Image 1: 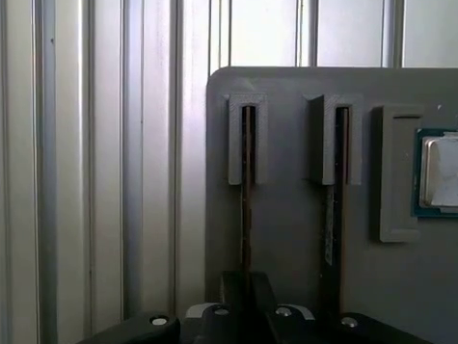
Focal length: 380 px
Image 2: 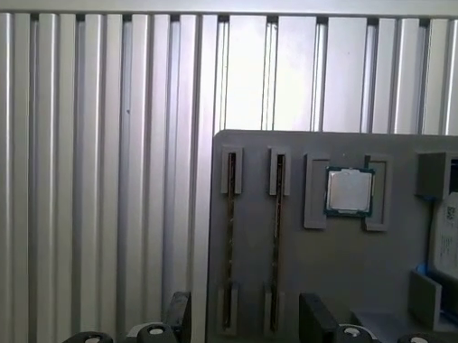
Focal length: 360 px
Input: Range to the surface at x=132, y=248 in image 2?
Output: 29.6 cm.
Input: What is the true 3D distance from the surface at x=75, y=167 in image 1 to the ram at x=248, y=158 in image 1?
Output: 7.9 cm.
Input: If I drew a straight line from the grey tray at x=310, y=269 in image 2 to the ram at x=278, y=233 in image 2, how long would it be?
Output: 4.0 cm.
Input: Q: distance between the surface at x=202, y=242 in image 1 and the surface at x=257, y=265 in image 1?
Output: 2.7 cm.
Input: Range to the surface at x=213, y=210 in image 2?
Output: 28.8 cm.
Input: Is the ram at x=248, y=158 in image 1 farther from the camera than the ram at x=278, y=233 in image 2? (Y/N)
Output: N.
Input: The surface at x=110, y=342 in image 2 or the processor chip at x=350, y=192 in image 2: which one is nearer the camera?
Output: The surface at x=110, y=342 in image 2.
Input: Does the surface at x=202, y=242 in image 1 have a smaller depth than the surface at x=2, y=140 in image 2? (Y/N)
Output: Y.
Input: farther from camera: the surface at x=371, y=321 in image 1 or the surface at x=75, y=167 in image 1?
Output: The surface at x=75, y=167 in image 1.
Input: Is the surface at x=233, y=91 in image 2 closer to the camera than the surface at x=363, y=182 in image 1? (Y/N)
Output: N.
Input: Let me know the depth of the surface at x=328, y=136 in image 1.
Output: 15.5 cm.
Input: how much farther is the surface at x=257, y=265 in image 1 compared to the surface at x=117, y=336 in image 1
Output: 7.3 cm.
